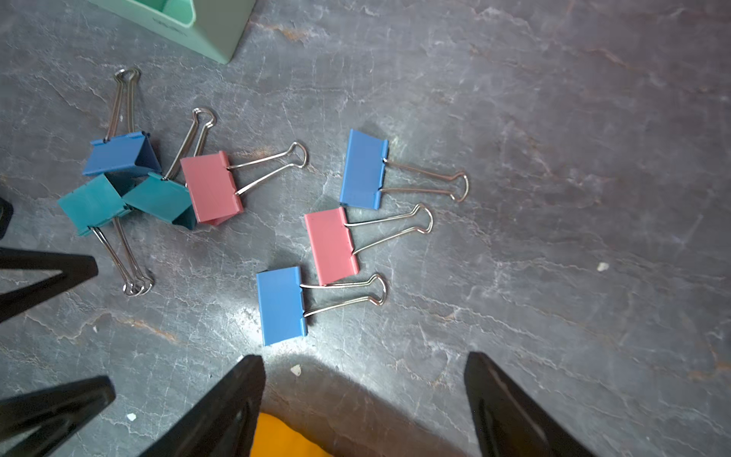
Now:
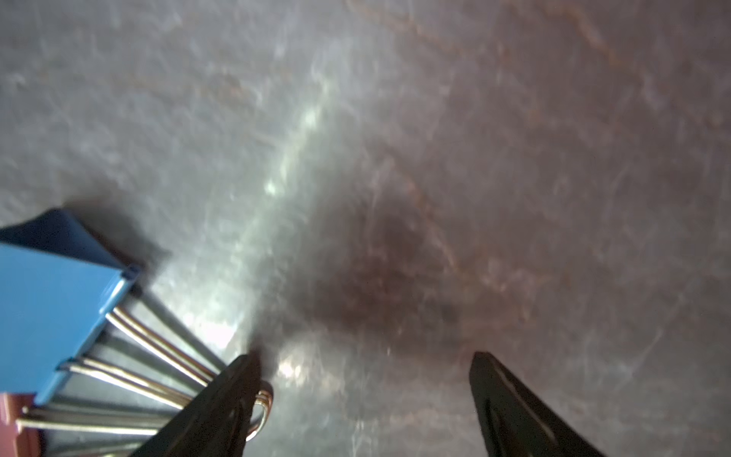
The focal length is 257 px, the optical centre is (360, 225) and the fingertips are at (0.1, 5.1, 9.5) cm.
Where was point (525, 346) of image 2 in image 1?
[600, 220]
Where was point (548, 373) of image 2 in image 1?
[620, 239]
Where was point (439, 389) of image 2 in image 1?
[546, 245]
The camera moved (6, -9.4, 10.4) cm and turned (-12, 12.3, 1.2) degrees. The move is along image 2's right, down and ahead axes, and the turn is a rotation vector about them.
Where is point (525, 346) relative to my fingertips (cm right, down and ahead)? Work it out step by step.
In image 1: (600, 220)
Lens distortion: small
With the camera's turn undone = (600, 220) rotated by (12, -12.3, -1.2) degrees = (517, 166)
Shift in y = 166 - 346 = -180 px
Pixels from centre = 166 - 225 = -59 px
Depth = (focal length · move down - pixels from centre · move ahead) / shift = (257 · (-9.4) - (-59) · 10.4) / (-180) = (-2415.8 - (-613.6)) / (-180) = -1802.2 / (-180) = 10.0 cm
Right of the camera ≈ 6.4 cm
Down from the camera ≈ 4.4 cm
From the fingertips = (right, down, depth) - fingertips = (6.4, 4.4, 10.0) - (0.1, 5.1, 9.5) = (6.3, -0.7, 0.5) cm
If I closed now, would that point be between the fingertips? no
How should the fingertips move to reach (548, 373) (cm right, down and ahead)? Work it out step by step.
In image 1: (620, 239)
Lens distortion: small
With the camera's turn undone = (620, 239) rotated by (12, -12.3, -1.2) degrees = (529, 183)
Shift in y = 183 - 373 = -190 px
Pixels from centre = 183 - 225 = -42 px
Depth = (focal length · move down - pixels from centre · move ahead) / shift = (257 · (-9.4) - (-42) · 10.4) / (-190) = (-2415.8 - (-436.8)) / (-190) = -1979 / (-190) = 10.4 cm
Right of the camera ≈ 7.6 cm
Down from the camera ≈ 5.6 cm
From the fingertips = (right, down, depth) - fingertips = (7.6, 5.6, 10.4) - (0.1, 5.1, 9.5) = (7.5, 0.5, 0.9) cm
If I closed now, would that point be between the fingertips? no
